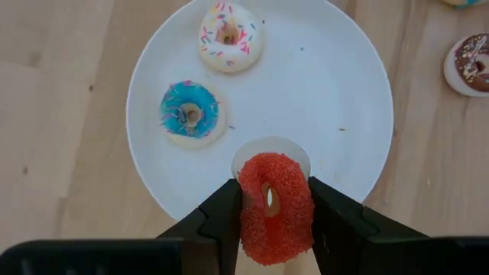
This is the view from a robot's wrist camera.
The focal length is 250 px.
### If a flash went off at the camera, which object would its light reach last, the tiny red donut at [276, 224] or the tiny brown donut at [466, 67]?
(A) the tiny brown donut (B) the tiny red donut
A

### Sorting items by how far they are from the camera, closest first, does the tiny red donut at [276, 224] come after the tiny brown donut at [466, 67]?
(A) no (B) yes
A

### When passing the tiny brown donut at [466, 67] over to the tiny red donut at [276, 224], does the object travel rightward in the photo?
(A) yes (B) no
B

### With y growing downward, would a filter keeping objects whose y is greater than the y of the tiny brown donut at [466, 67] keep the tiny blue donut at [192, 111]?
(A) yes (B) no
A

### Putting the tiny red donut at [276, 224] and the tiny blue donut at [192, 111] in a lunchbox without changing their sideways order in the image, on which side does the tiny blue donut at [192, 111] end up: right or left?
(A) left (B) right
A

